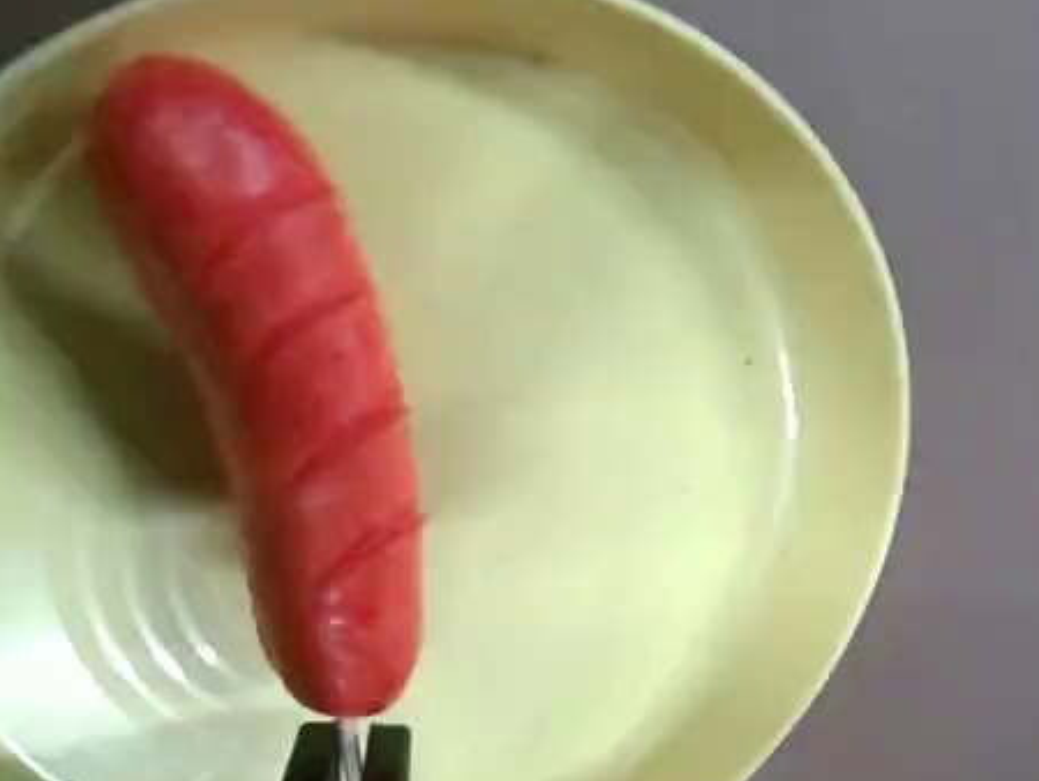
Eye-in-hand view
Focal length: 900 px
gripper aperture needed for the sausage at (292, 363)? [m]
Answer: The sausage at (292, 363): about 0.026 meters.
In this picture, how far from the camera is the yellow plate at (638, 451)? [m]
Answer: I'd say 0.166 meters.
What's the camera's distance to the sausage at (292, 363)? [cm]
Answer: About 11.3 centimeters from the camera.
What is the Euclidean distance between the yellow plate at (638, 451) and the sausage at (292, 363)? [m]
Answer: Just about 0.079 meters.
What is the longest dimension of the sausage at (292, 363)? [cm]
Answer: close to 8.9 centimeters
